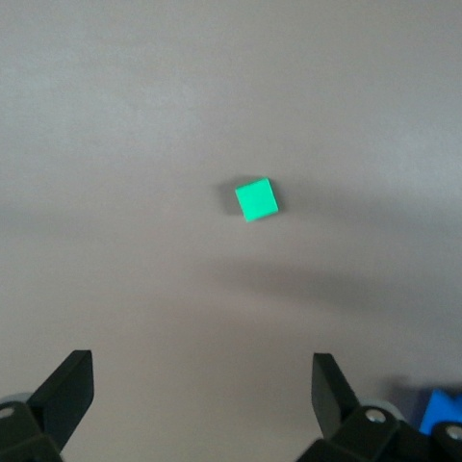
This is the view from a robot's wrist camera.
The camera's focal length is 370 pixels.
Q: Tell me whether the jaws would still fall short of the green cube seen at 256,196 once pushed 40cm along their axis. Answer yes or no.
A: no
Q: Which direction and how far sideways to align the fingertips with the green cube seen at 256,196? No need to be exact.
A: 4cm right
